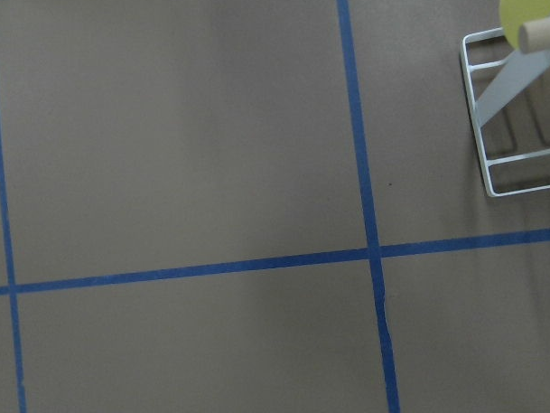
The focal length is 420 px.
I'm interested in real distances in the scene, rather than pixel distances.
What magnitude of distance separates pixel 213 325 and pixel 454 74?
30.9 cm

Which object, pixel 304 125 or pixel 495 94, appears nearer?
pixel 495 94

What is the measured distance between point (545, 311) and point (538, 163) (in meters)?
0.12

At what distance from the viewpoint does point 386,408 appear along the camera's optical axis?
35.4cm

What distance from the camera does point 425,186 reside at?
35.2cm

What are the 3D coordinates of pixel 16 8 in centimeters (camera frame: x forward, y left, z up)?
(46.9, 29.3, 22.4)

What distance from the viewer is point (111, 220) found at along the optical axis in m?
0.43

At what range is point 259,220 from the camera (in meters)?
0.39

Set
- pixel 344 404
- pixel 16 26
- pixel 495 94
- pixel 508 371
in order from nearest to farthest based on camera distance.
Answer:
pixel 495 94 < pixel 508 371 < pixel 344 404 < pixel 16 26

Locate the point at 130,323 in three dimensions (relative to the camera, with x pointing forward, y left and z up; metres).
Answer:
(0.420, 0.146, -0.119)

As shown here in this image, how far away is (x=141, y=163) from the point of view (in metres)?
0.42

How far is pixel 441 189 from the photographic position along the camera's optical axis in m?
0.35

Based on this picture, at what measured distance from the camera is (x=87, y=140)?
44.0cm

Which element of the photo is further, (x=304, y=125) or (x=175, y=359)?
(x=175, y=359)

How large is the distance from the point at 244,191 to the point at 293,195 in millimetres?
47

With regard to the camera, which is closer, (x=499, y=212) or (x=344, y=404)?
(x=499, y=212)

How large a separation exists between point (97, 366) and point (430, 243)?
349mm

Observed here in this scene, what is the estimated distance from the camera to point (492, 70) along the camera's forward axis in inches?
13.35

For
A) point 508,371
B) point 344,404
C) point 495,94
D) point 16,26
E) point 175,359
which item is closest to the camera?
point 495,94

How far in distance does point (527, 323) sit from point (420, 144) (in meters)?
0.17

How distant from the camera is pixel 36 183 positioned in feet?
1.49

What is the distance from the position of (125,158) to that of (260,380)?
0.840 ft

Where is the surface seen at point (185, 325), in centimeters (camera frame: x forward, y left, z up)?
(40.4, 8.7, -11.6)
